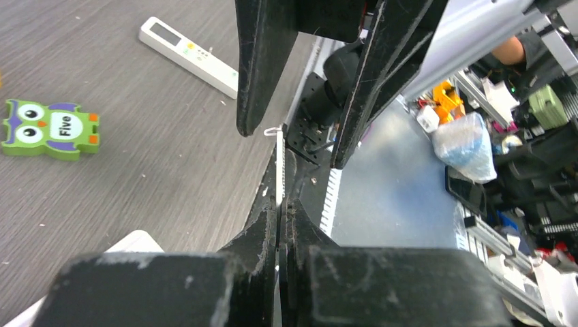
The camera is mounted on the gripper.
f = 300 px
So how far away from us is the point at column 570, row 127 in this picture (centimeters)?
Close to 219.4 cm.
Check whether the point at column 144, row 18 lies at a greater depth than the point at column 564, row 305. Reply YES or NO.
NO
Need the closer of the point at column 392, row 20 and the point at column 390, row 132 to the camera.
Should be the point at column 392, row 20.
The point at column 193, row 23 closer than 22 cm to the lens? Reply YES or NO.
NO
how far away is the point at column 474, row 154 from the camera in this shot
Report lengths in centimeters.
Roughly 69.7 cm from the viewpoint.
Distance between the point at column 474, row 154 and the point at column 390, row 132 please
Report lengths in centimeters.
About 21.8 cm, straight-line.
